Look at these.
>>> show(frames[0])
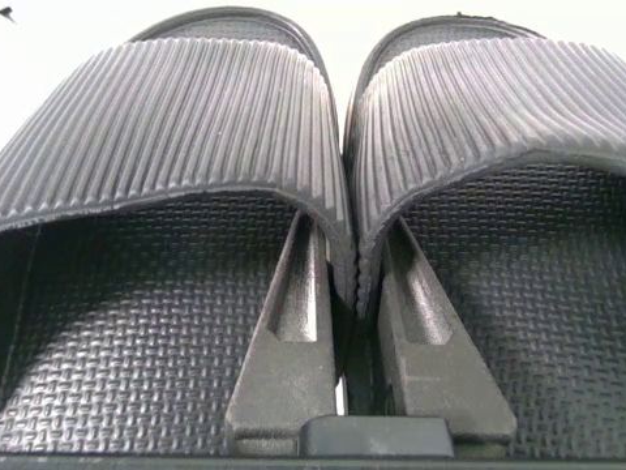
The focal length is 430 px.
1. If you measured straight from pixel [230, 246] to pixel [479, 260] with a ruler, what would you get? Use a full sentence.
Measured point to point, pixel [230, 246] and pixel [479, 260] are 7.2 cm apart.
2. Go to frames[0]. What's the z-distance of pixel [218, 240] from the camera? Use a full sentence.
Measured from the camera, pixel [218, 240] is 12.5 cm away.
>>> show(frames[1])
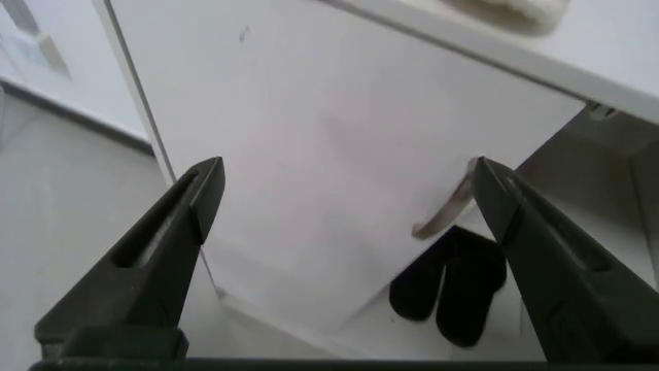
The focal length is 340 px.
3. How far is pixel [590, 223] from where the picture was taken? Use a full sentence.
Along the camera's viewing axis, pixel [590, 223] is 42.9 cm out.
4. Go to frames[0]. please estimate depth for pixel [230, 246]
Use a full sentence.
The distance from the camera to pixel [230, 246] is 12.5 cm.
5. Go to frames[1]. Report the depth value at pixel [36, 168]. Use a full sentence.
The distance from the camera to pixel [36, 168] is 98.0 cm.
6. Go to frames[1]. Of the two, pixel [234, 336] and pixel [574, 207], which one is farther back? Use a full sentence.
As for pixel [234, 336] and pixel [574, 207], the farther away is pixel [234, 336].
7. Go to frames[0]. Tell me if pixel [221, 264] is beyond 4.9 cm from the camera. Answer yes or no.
Yes
